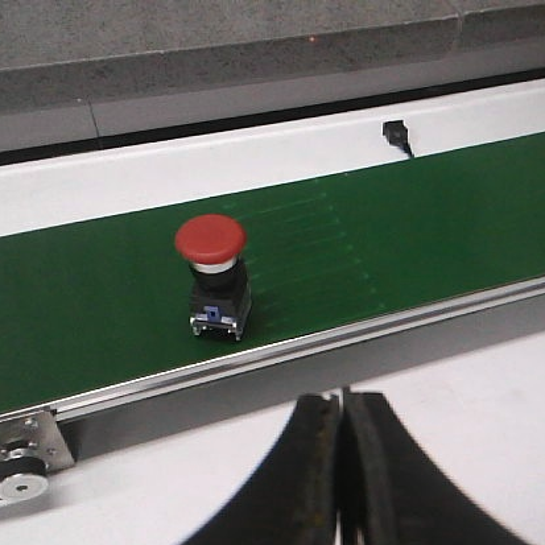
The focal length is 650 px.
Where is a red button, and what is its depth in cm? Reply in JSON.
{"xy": [211, 238], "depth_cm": 34.2}
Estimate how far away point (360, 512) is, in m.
0.09
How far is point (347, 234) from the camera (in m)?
0.47
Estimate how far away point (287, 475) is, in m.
0.09
